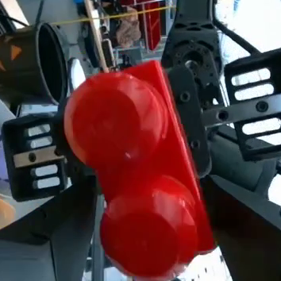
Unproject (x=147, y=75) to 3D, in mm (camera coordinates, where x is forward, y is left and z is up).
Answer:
(86, -2, 22)

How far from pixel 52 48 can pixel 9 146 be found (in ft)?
1.604

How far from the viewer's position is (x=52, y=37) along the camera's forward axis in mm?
569

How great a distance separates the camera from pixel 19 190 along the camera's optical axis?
17.0cm

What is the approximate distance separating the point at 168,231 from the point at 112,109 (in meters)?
0.038

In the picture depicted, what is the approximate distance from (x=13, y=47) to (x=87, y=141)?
490 mm

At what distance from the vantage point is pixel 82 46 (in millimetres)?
3346

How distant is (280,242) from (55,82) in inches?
24.66

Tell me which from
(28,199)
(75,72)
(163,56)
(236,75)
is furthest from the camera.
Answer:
(75,72)

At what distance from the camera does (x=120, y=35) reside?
3.439 meters

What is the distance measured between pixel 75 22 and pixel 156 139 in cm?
403.6

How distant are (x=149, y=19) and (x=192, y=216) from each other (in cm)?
425.4

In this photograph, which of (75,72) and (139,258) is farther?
(75,72)

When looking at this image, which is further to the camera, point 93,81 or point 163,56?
point 163,56

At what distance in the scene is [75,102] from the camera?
0.076m

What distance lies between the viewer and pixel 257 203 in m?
0.078

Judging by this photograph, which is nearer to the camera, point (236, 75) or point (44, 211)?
point (44, 211)

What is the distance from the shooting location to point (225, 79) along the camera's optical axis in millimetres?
151

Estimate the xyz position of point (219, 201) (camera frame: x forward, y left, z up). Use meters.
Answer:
(0.092, -0.028, -0.022)

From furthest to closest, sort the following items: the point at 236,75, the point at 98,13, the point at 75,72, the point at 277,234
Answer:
the point at 98,13, the point at 75,72, the point at 236,75, the point at 277,234

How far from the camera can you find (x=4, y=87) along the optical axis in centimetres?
49.1

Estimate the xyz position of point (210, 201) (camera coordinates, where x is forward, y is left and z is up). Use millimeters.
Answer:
(100, -27, -23)

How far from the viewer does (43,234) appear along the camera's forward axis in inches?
2.26
